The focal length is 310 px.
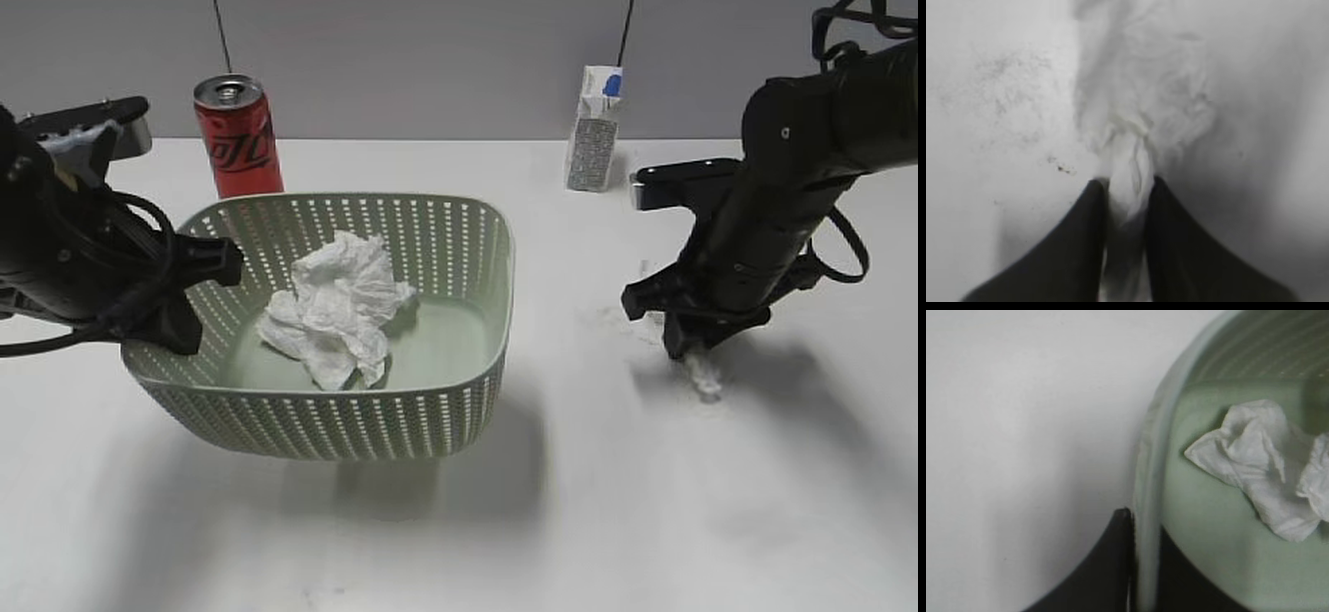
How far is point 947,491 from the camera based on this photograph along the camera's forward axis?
198 millimetres

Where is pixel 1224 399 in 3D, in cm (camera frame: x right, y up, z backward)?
(6.0, 3.3, -19.7)

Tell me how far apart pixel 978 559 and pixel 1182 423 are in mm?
159

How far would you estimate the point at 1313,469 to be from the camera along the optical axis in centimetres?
19.2

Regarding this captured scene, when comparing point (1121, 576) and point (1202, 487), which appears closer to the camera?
point (1121, 576)

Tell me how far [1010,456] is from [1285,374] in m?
0.183

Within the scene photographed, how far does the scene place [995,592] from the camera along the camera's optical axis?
0.205 meters

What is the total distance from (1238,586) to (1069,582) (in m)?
0.165

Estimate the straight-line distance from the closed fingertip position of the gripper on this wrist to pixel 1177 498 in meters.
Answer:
0.080

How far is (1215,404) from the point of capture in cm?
19.7

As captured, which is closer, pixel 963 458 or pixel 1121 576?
pixel 1121 576

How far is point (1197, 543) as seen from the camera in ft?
0.648

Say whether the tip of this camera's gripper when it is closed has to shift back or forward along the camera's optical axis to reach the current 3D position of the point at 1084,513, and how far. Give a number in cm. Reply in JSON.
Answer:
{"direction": "forward", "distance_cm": 9.4}

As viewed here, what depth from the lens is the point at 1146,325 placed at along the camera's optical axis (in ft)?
0.712

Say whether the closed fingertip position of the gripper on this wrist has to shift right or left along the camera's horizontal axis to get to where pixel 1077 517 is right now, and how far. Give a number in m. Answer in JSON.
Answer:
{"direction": "left", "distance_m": 0.038}

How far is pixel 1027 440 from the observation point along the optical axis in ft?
0.674

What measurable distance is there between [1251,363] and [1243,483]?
0.240 ft

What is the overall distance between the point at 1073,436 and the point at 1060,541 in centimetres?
7.3

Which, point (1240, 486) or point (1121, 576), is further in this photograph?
point (1240, 486)

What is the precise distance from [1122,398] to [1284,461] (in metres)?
0.113

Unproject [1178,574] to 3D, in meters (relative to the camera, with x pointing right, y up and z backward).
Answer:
(0.012, -0.030, -0.076)

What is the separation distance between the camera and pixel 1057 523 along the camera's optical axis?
211 mm

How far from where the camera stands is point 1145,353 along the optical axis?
217 millimetres

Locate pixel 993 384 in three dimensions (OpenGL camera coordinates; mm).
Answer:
(-87, 44, -200)

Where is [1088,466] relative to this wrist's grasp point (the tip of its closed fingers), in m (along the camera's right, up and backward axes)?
(-0.031, 0.022, -0.093)
